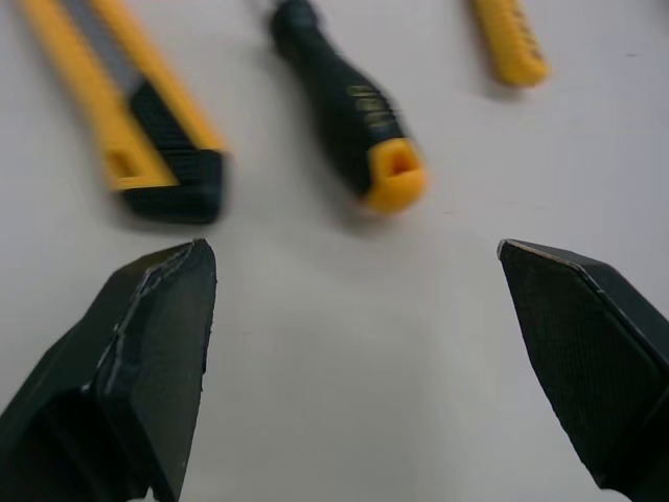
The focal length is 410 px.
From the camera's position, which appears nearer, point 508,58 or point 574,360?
point 574,360

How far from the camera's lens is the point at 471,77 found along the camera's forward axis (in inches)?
7.09

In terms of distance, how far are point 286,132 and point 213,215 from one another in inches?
1.73

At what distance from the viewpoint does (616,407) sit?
6.1 centimetres

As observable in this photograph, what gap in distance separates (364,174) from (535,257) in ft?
0.19

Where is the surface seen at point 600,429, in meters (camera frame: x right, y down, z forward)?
(0.042, 0.029, 0.065)

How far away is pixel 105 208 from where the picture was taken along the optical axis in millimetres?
116

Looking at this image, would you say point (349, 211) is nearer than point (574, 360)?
No

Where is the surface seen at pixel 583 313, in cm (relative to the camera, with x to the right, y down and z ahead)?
(4.2, 1.0, 6.8)

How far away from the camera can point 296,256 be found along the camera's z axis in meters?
0.12

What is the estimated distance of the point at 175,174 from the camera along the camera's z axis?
110 millimetres

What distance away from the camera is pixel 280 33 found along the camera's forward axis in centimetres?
14.4

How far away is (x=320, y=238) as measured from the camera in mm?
127

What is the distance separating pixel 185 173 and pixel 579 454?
10.8cm

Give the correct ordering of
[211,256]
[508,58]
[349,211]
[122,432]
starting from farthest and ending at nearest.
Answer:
[508,58] → [349,211] → [211,256] → [122,432]

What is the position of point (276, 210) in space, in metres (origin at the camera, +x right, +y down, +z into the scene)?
(-0.018, -0.013, 0.128)

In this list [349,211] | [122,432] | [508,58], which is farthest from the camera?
[508,58]

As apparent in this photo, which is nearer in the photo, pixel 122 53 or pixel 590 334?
pixel 590 334

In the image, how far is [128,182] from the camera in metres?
0.11

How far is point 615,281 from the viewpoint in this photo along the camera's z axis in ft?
0.22

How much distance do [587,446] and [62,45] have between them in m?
0.16
